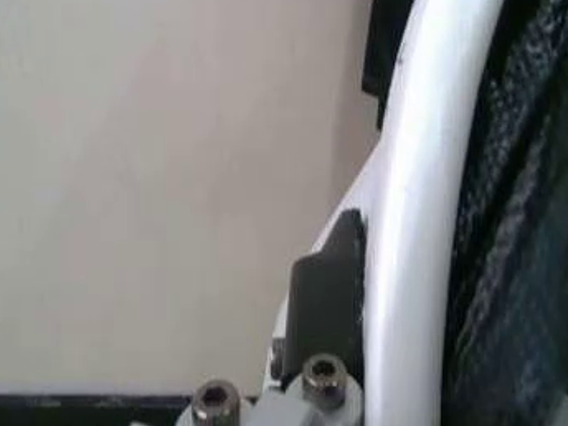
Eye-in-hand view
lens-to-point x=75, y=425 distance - 57.6 cm
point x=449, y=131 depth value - 7.8 cm
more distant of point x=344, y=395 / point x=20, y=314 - Point x=20, y=314
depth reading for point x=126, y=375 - 55.9 cm
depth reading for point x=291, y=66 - 42.3 cm
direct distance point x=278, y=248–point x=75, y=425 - 27.1 cm
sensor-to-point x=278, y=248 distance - 50.2 cm
